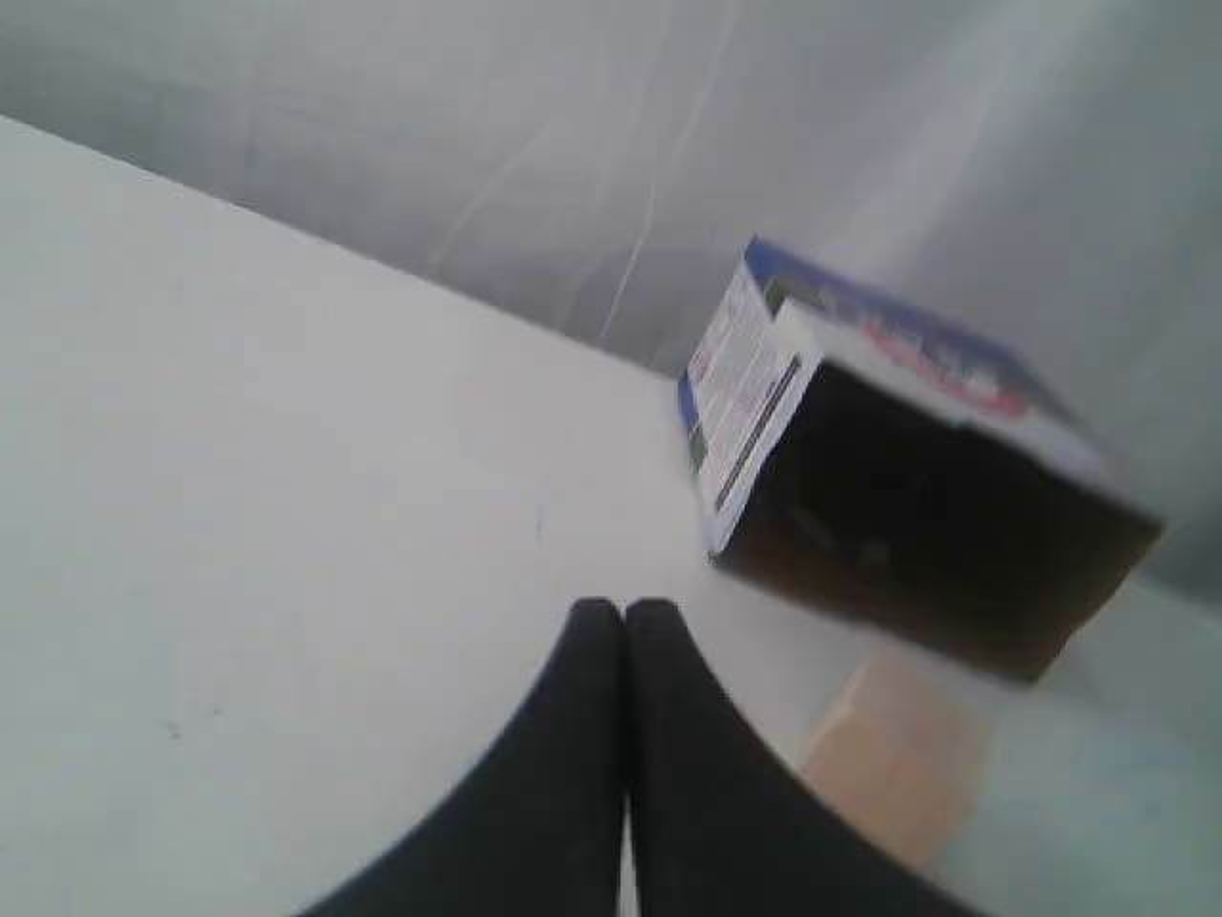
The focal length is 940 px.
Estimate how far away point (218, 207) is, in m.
0.670
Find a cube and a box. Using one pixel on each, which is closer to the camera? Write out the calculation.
Cube: at (894, 759), depth ≈ 37.9 cm
Box: at (898, 478), depth ≈ 52.2 cm
Depths: 37.9 < 52.2
Closer to the camera: cube
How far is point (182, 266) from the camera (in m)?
0.575
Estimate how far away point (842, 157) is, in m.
0.708
